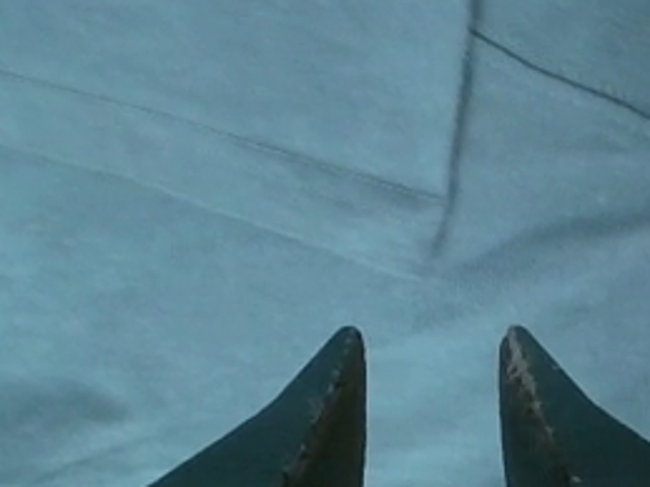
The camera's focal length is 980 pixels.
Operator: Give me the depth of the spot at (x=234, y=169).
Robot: About 9.5 inches
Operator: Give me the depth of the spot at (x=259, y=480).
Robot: About 3.5 inches
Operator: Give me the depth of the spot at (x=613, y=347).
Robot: About 9.2 inches
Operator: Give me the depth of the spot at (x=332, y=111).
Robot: About 8.9 inches
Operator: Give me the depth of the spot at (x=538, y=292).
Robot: About 9.1 inches
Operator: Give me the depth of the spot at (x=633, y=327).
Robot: About 9.0 inches
